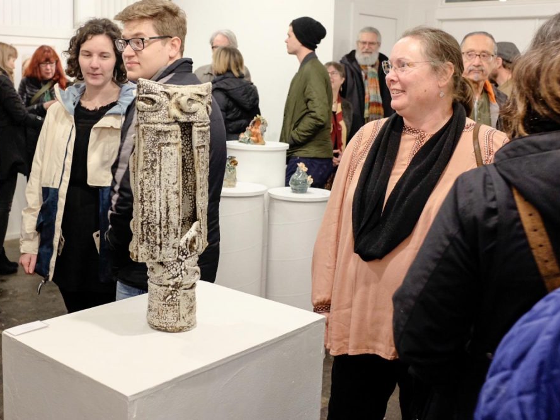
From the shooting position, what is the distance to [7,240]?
21.8 ft

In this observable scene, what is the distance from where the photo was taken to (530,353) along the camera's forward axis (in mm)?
929

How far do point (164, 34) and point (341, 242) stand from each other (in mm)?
911

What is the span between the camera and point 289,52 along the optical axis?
546cm

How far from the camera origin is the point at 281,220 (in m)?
4.32

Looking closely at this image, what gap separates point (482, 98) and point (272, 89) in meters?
3.86

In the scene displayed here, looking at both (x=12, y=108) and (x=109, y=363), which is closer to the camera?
(x=109, y=363)

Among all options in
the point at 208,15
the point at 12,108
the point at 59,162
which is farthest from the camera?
the point at 208,15

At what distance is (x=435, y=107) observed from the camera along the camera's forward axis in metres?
2.22

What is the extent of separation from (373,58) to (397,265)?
4.59m

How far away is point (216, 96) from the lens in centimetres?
529

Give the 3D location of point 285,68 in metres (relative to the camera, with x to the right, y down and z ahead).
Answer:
(0.05, -1.40, 7.00)

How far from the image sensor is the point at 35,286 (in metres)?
5.29

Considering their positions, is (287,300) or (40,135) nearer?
(40,135)

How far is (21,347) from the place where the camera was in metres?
1.84

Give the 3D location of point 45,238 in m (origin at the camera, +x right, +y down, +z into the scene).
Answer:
(-0.92, 0.11, 2.77)

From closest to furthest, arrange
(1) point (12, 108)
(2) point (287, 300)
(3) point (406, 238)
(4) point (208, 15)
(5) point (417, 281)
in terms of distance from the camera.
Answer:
1. (5) point (417, 281)
2. (3) point (406, 238)
3. (2) point (287, 300)
4. (1) point (12, 108)
5. (4) point (208, 15)

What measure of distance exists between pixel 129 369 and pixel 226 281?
2.53 metres

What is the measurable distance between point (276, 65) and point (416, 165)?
16.8ft

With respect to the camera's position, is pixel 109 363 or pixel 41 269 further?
pixel 41 269

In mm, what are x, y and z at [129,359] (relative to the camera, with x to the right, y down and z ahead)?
(-371, 369, 1734)

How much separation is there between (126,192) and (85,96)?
81cm

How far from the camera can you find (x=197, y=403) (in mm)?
1710
